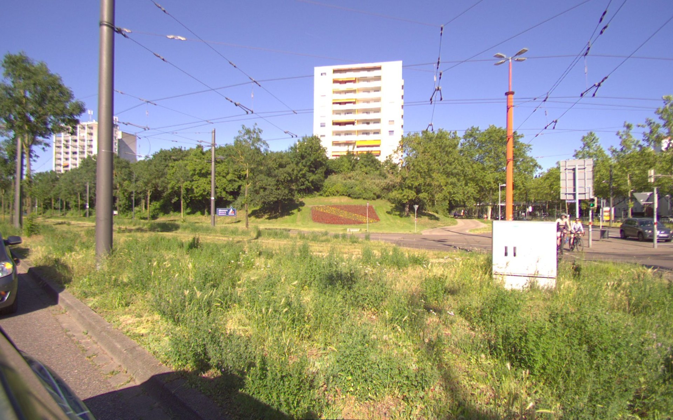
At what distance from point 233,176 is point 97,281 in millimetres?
51127

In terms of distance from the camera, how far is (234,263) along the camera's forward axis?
27.5 ft

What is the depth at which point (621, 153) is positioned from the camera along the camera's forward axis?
43910mm

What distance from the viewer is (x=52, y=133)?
1612 cm

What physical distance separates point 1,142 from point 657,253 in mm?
41507

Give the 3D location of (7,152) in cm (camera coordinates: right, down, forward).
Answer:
(-2287, -384, 2466)

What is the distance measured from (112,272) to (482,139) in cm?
7419

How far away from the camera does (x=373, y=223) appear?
4411 centimetres

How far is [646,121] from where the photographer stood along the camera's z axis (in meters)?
37.7

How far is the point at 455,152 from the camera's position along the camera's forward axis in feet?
241

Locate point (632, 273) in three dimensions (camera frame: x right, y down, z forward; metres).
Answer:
(6.70, 1.41, 7.80)

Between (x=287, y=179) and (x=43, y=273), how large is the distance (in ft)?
123

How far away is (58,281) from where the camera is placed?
6.86m

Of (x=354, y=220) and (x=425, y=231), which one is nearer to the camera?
(x=425, y=231)

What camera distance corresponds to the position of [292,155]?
5322 centimetres

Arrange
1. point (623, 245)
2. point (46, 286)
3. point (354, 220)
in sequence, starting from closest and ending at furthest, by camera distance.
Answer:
point (46, 286) < point (623, 245) < point (354, 220)

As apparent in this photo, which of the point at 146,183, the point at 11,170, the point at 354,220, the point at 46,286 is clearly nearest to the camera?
the point at 46,286

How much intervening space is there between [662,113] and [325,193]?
133 feet

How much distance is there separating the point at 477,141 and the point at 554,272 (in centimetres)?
7134

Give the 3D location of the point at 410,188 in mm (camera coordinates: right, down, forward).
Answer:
(10570, -2653, 46418)

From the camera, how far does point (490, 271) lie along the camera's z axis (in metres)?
7.50

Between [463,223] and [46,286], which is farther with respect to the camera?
[463,223]

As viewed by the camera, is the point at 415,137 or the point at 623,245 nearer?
the point at 623,245
